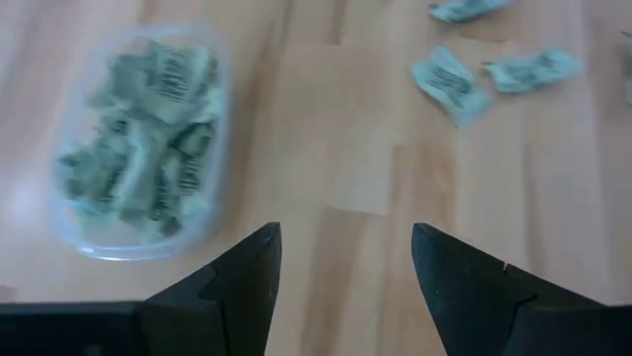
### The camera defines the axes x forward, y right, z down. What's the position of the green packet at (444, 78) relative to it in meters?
0.225, 0.089, -0.072

